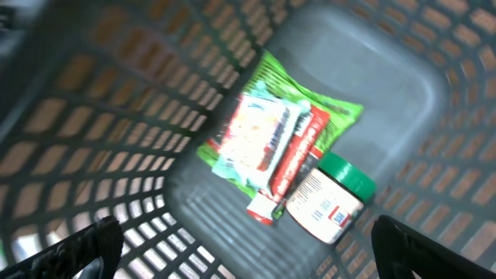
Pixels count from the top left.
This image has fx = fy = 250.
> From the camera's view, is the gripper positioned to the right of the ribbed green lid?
Nope.
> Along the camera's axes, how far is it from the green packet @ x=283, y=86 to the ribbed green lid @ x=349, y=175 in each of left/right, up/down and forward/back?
Right 0.059 metres, then down 0.105 metres, then back 0.065 metres.
